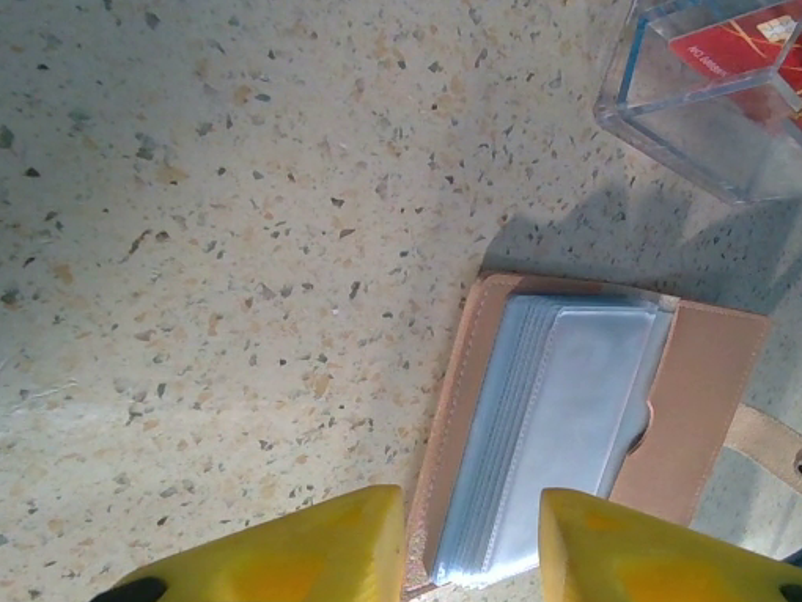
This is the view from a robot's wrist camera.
[INFO] the tan wallet near 716,343 lateral side: right
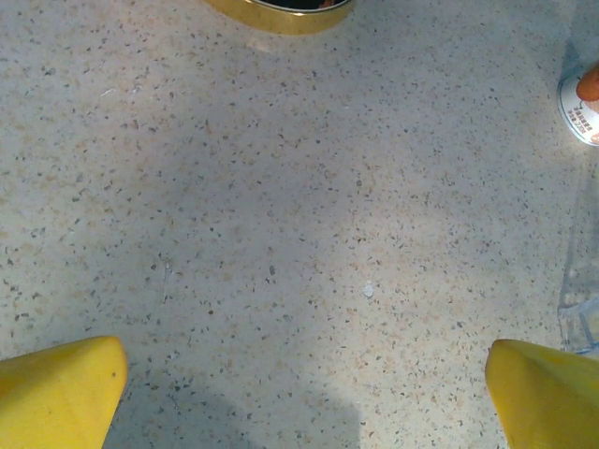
[INFO] the small round can near 578,112 lateral side: right
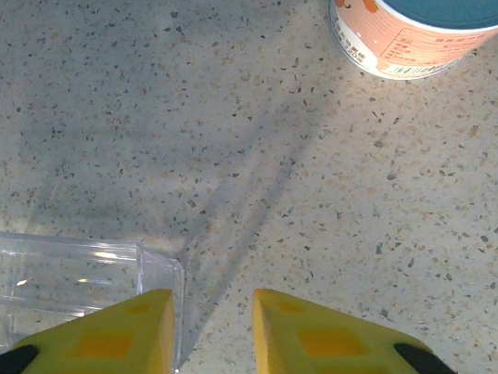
[INFO] the can near 413,6 lateral side: right
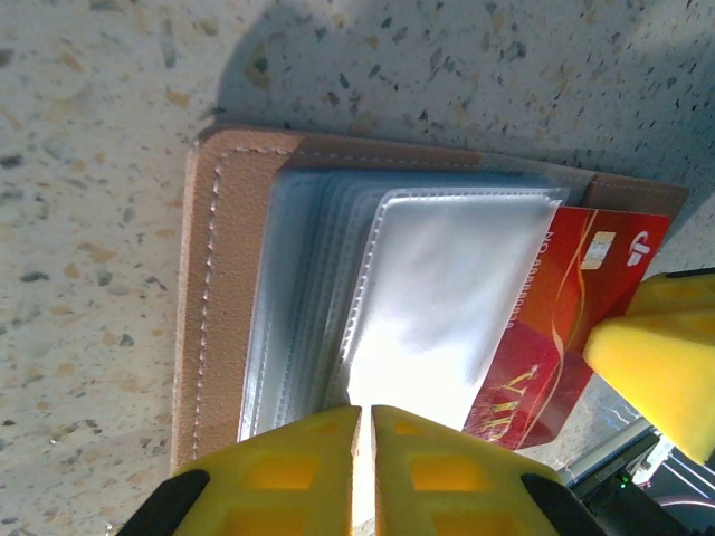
[INFO] the tan wallet near 235,161 lateral side: left
